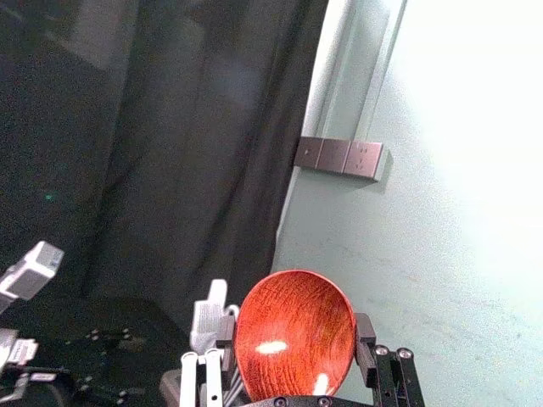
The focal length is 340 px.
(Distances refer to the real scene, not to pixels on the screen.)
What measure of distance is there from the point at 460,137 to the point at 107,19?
0.78m

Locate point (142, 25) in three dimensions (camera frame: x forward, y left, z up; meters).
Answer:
(0.731, 0.282, 0.396)

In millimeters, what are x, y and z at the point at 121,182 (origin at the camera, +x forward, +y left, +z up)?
(775, 347, 50)

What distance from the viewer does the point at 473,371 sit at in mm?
619

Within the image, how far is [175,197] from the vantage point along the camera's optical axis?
0.86m

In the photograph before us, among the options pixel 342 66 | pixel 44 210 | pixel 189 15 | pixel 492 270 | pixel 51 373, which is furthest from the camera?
pixel 342 66

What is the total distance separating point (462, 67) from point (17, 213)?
97.8 centimetres

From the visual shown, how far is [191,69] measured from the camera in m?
0.81

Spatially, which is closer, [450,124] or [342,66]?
[450,124]

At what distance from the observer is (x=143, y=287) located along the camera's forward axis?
0.85 metres

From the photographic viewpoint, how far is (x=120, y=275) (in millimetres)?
816

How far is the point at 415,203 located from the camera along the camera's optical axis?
73.6 centimetres

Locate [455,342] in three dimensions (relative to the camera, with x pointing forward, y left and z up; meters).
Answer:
(0.645, -0.359, -0.269)

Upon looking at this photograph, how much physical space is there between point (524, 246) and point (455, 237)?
114 mm

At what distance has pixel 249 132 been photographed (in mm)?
914

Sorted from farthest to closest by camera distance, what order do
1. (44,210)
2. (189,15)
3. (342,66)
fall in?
(342,66) → (189,15) → (44,210)

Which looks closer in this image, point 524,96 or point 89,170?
point 524,96

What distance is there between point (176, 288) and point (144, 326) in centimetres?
15.7

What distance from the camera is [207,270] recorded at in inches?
36.58

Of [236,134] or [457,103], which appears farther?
[236,134]

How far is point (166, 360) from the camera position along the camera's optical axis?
26.13 inches

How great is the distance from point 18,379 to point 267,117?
767 millimetres

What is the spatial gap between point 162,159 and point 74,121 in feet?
0.66
